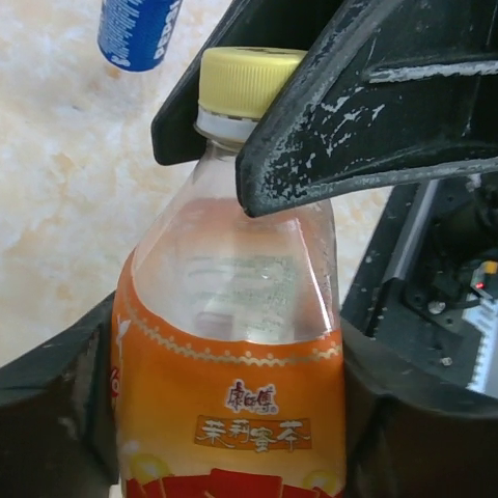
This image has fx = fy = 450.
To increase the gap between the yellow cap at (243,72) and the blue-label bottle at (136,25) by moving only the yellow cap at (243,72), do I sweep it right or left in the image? right
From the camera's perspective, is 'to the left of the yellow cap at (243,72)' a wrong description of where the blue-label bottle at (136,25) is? no
